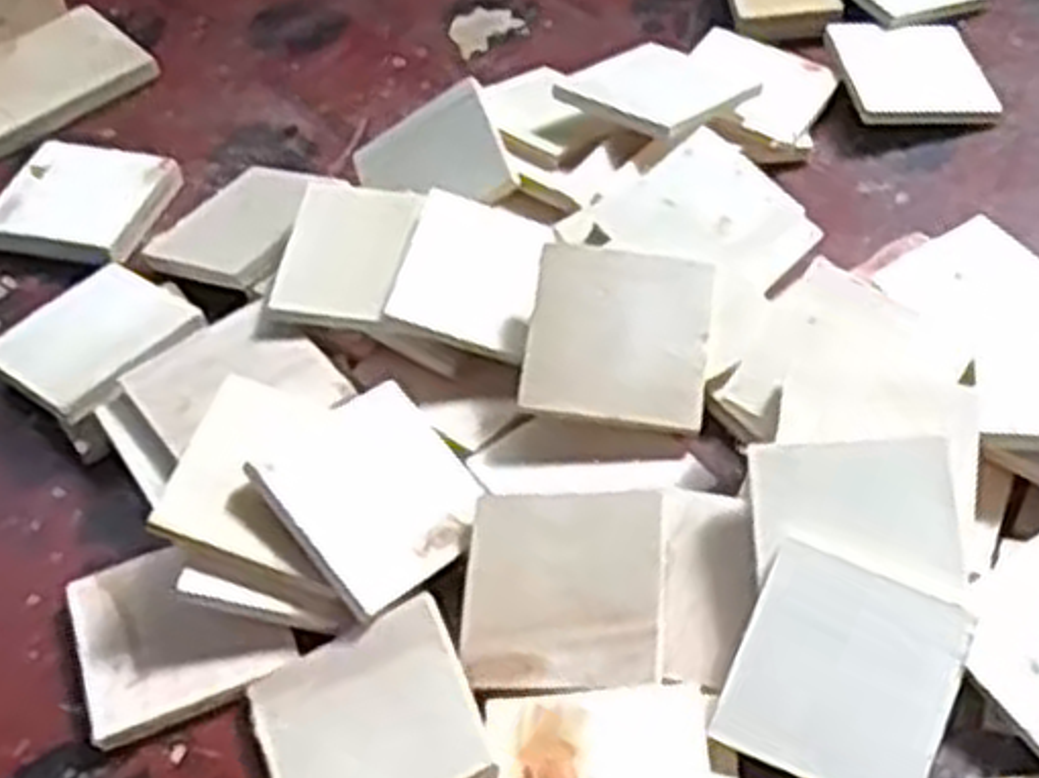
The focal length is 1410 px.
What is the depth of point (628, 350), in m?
0.710
